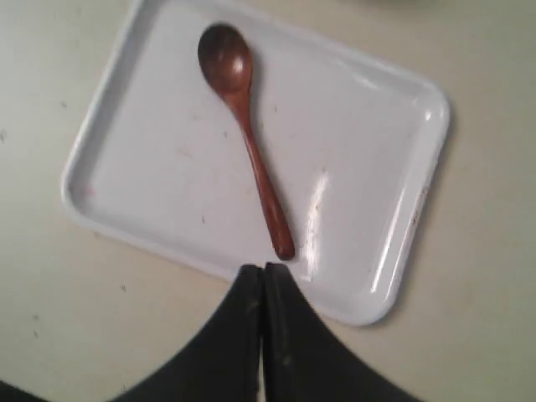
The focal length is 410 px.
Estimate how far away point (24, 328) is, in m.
0.30
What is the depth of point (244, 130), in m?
0.31
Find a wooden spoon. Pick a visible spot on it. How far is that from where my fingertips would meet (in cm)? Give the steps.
Where the fingertips would meet: at (265, 293), depth ≈ 12.0 cm
Wooden spoon: at (224, 54), depth ≈ 31.5 cm
Forward = object depth - fingertip depth = 31.5 - 12.0 = 19.5 cm
Right of the fingertips ≈ -3.2 cm
Down from the fingertips ≈ -13.1 cm
Straight-line distance = √(forward² + right² + down²) = √(19.5² + (-3.2)² + (-13.1)²) = 23.7 cm
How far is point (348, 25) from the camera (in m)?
0.34
